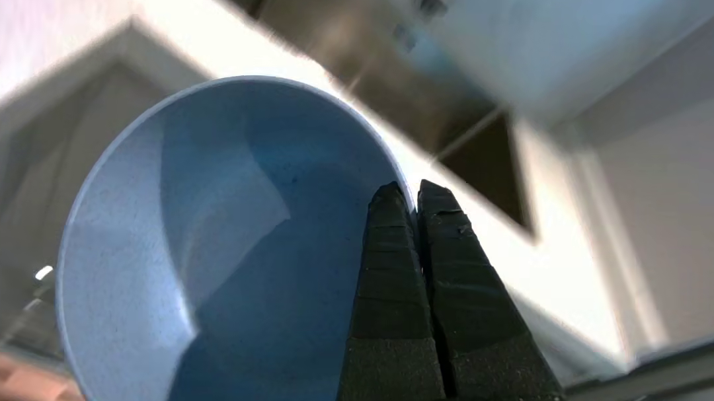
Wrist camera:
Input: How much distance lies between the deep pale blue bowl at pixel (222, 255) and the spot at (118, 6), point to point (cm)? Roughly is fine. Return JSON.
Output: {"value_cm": 30}
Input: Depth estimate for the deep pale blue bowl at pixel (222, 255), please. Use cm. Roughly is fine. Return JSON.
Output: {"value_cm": 17}
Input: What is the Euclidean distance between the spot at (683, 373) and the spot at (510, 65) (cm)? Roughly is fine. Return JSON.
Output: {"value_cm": 68}
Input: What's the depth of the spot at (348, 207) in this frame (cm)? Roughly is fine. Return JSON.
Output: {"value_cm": 16}
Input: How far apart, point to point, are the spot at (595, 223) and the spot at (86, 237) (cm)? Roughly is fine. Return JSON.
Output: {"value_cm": 74}
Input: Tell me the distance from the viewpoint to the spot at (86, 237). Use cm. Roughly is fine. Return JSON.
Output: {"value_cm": 14}
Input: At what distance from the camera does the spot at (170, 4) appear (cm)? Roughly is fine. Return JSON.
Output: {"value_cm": 41}
